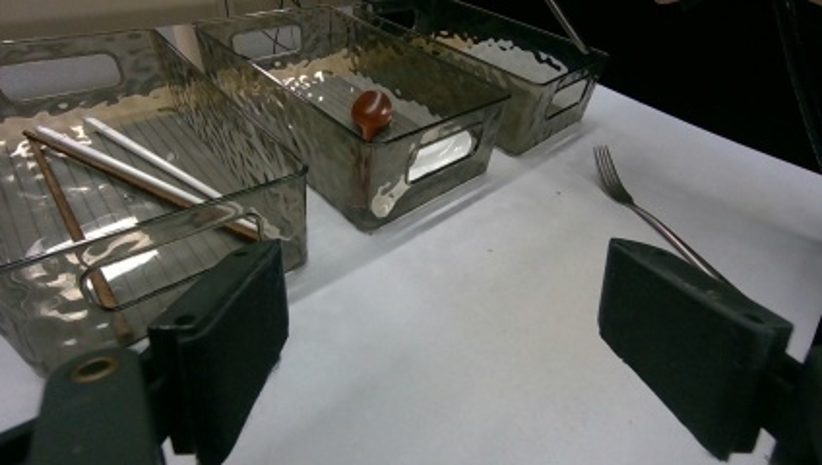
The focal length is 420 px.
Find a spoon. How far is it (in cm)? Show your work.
Pixel: (373, 111)
Opposite edges: (355, 122), (390, 104)
Apparent size = √((390 - 355)² + (122 - 104)²) = 39 px
Physical size ≈ 3.8 cm
Depth = focal length × physical size / apparent size = 420 × 3.8 / 39 = 40.9 cm
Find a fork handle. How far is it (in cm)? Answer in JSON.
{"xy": [663, 229], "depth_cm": 36.0}
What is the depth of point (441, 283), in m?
0.287
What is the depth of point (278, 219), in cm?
24.2
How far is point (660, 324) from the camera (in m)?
0.081
